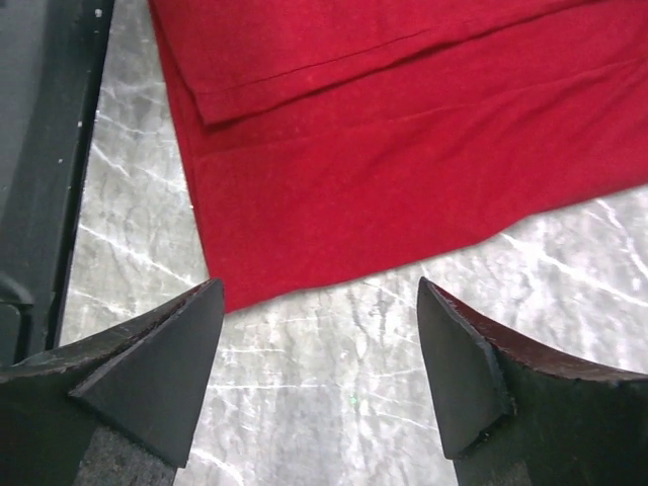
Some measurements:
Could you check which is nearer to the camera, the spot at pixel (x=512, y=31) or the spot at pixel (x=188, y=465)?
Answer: The nearer one is the spot at pixel (x=188, y=465).
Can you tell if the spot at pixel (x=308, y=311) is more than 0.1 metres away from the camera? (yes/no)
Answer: Yes
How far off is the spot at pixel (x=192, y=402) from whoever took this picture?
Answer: About 0.119 metres.
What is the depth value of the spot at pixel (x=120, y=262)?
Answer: That's 0.253 metres.
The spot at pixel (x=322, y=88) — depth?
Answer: Somewhere near 0.276 metres.
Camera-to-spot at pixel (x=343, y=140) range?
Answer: I'd say 0.271 metres.
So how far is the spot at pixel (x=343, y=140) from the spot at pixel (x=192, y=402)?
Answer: approx 0.198 metres
